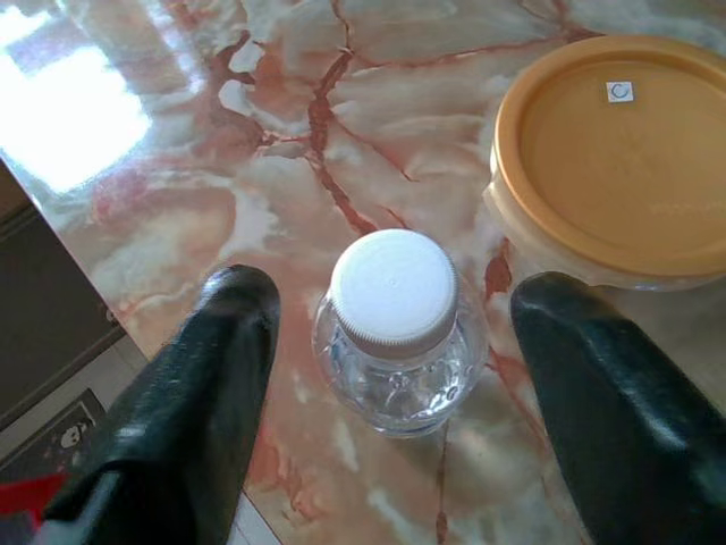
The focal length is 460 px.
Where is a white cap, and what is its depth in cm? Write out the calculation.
Pixel: (394, 284)
Opposite edges: (394, 229), (394, 358)
Span in the image = 358 - 229 = 129 px
Real span ≈ 3.0 cm
Depth = focal length × real span / span in the image = 460 × 3.0 / 129 = 10.7 cm
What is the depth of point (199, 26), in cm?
34.1
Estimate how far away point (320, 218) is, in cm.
26.6
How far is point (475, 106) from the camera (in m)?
0.289
